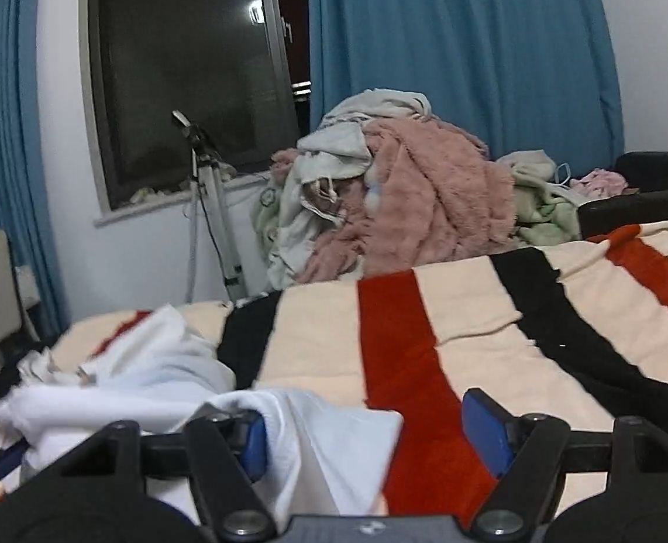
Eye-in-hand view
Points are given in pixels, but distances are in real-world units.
distance between the spot at pixel (592, 225) and the spot at pixel (18, 223): 2222 mm
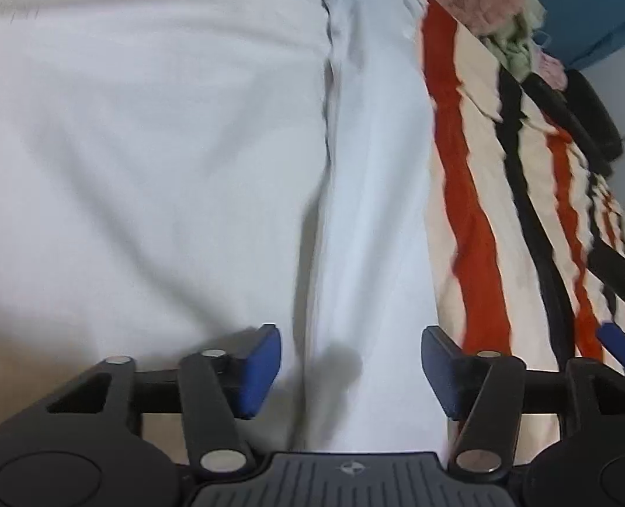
distance between the spot at pixel (332, 30) and the spot at pixel (38, 116): 260 mm
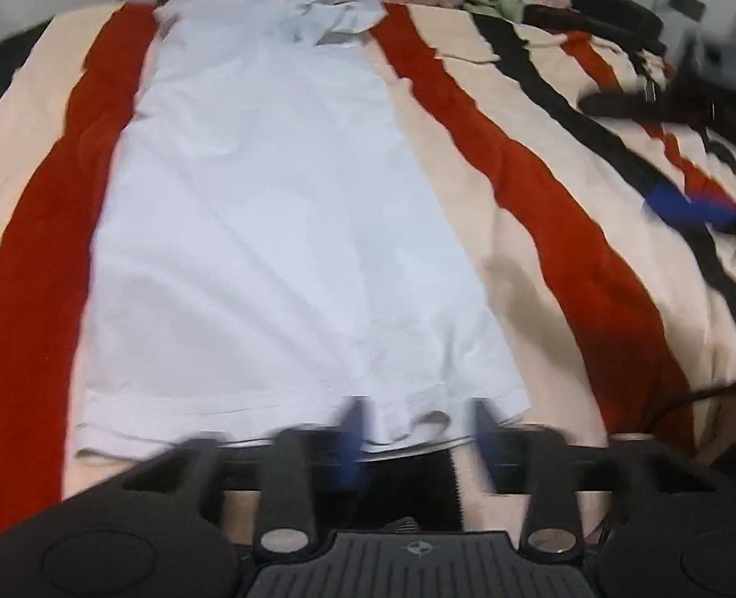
distance between the spot at pixel (518, 326) and the spot at pixel (409, 543): 235 mm
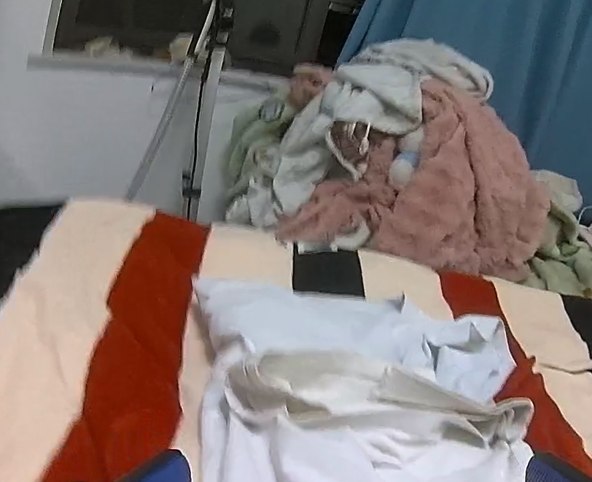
distance between the spot at pixel (339, 134) and the spot at pixel (221, 134): 500 mm
